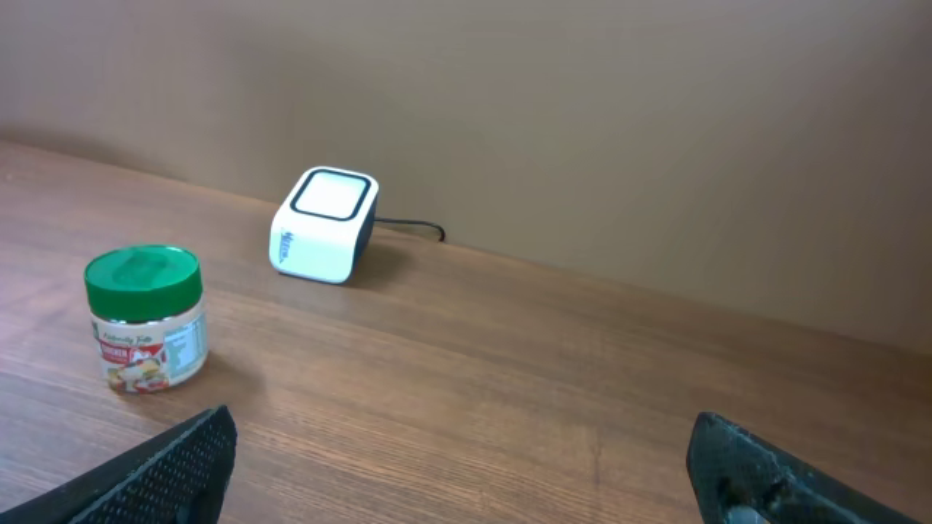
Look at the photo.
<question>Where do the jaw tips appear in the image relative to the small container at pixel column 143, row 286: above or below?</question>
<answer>below</answer>
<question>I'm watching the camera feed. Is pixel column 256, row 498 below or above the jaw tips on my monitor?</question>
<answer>below</answer>
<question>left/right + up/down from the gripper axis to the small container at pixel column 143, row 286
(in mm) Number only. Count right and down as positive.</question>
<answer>(-201, 66)</answer>
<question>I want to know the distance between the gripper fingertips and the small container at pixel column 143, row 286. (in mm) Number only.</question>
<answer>284</answer>
